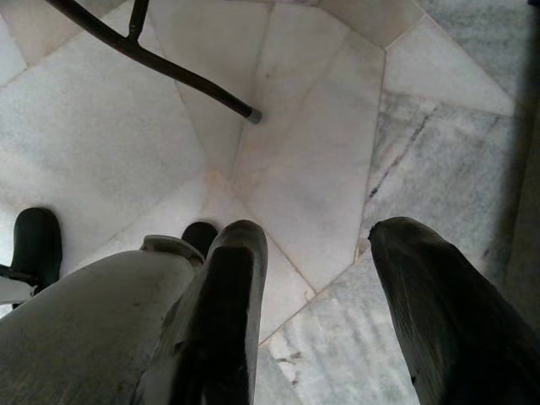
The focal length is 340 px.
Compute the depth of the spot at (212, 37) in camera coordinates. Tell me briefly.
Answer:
The camera is separated from the spot at (212, 37) by 0.622 m.
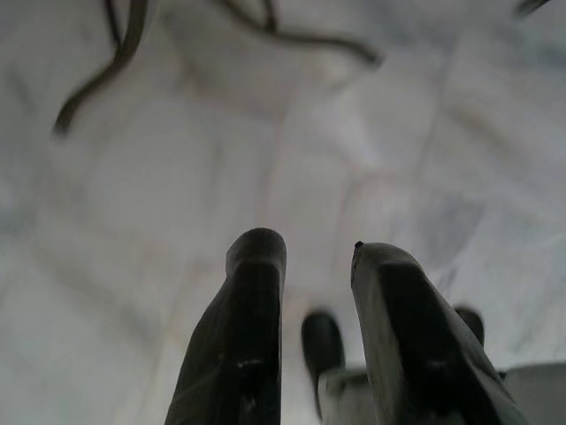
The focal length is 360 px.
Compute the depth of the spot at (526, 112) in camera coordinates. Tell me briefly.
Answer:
The camera is separated from the spot at (526, 112) by 0.788 m.
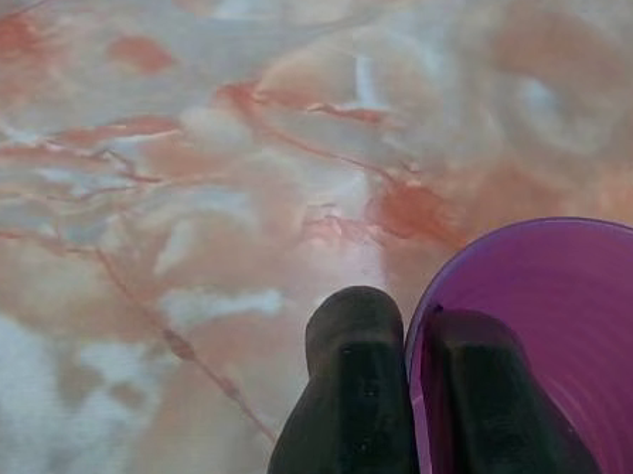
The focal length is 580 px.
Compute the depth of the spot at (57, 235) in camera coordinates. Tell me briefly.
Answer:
The camera is separated from the spot at (57, 235) by 0.196 m.
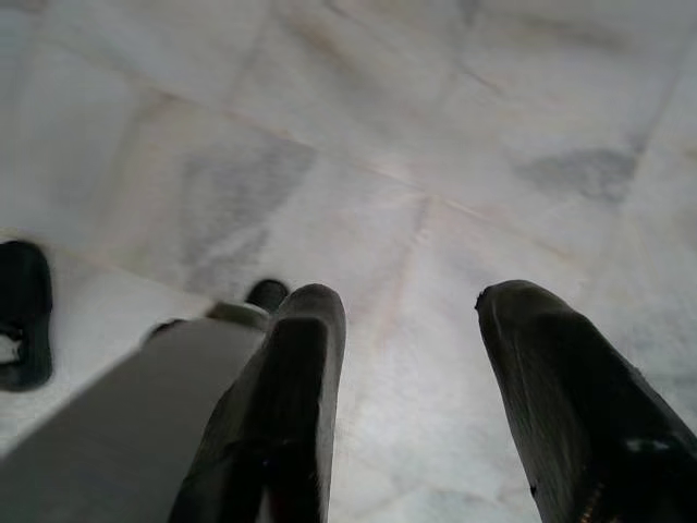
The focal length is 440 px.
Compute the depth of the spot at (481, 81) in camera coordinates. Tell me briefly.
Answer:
The camera is separated from the spot at (481, 81) by 0.662 m.
